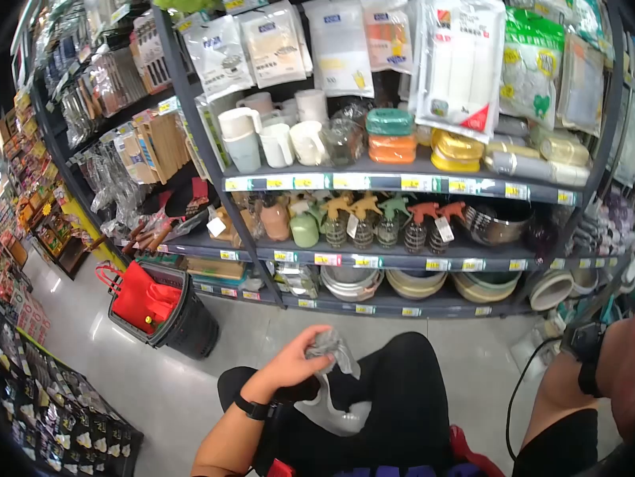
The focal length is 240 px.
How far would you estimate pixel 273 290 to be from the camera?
1.18 meters

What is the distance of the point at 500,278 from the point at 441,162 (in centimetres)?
66.4

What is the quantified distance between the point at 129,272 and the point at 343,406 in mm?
1204

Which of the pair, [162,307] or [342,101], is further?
[162,307]

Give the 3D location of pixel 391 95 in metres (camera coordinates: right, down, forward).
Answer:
(0.243, -0.467, 0.672)

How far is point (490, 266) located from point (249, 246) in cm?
92.7

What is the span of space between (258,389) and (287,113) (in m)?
0.76

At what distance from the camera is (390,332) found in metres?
1.05

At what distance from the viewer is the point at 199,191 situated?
1.19 m

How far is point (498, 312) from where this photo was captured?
96.1 cm

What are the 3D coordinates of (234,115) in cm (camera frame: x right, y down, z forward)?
(-21.8, -32.1, 55.4)

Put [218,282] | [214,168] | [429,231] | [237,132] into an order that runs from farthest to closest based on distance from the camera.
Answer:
[218,282]
[429,231]
[214,168]
[237,132]

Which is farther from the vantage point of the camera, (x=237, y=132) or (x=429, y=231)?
(x=429, y=231)

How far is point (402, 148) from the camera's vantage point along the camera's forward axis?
0.56 m

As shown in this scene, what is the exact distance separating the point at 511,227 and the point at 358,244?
1.854ft

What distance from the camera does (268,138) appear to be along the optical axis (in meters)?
0.60

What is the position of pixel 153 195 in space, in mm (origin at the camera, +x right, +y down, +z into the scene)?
(-1035, -262, 1272)

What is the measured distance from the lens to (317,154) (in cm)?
59.7

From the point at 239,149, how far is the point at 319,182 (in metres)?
0.24

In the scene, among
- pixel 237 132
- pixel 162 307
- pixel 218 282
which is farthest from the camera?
pixel 218 282

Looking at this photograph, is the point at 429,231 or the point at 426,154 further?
the point at 429,231

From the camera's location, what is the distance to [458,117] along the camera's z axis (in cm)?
42.5

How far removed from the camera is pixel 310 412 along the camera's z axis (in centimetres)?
102.5
